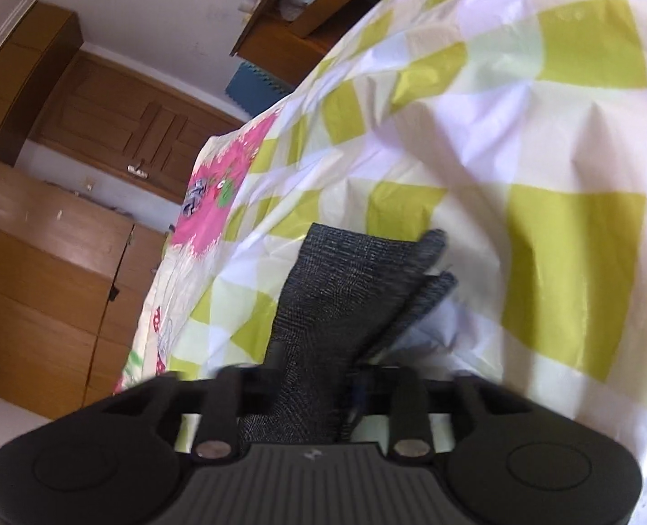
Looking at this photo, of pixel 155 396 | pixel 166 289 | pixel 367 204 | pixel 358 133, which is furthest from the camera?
pixel 166 289

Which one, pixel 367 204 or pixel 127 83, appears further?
pixel 127 83

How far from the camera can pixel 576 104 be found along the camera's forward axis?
0.304 ft

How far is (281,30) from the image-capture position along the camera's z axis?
946mm

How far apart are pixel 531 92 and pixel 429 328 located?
4.56 inches

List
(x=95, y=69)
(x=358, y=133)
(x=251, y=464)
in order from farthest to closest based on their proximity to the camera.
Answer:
(x=95, y=69) → (x=358, y=133) → (x=251, y=464)

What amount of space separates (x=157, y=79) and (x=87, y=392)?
2.550 m

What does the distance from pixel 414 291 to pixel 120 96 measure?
9.864 ft

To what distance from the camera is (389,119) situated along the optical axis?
8.58 inches

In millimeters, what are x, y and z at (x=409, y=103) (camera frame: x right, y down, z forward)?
(55, -101, 194)

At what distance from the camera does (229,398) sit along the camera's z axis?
0.074 meters

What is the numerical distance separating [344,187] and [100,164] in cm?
275.4

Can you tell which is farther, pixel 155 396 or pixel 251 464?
pixel 155 396

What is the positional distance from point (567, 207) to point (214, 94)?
295.9 centimetres

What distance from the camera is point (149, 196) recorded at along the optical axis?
2451mm

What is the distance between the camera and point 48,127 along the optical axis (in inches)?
75.15

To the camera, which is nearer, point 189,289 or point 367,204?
point 367,204

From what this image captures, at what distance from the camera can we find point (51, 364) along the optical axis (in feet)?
5.664

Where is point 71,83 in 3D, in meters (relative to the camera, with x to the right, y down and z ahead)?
(-2.083, -1.513, 1.933)

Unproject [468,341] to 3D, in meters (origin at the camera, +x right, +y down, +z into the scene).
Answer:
(0.058, 0.031, 0.125)

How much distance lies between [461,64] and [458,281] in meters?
0.126

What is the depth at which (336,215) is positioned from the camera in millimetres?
245

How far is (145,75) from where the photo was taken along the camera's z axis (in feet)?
7.347
